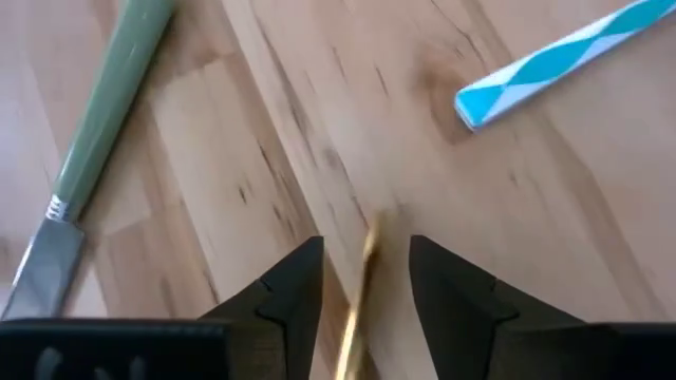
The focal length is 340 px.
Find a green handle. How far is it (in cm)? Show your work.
Location: (128, 70)
Edge pixels: (90, 96), (126, 112)
Apparent size = √((126 − 90)² + (112 − 96)²) = 39 px
Actual size ≈ 1.5 cm
Distance from the camera = focal length × actual size / apparent size = 340 × 1.5 / 39 = 13.1 cm
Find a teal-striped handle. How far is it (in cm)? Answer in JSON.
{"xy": [493, 94], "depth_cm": 11.4}
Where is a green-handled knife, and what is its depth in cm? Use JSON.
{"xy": [45, 272], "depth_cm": 12.8}
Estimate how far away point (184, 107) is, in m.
0.13
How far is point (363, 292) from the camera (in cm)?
11.8
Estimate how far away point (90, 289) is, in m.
0.13
